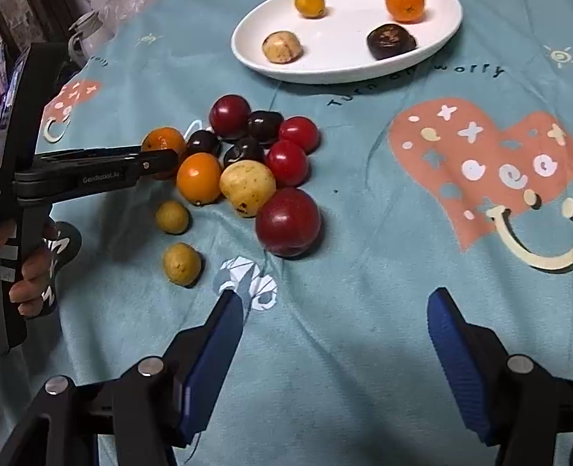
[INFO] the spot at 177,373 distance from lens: 3.2 inches
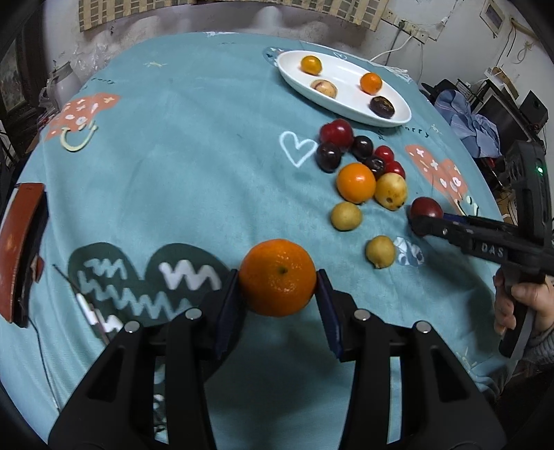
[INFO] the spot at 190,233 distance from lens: 6.1 inches
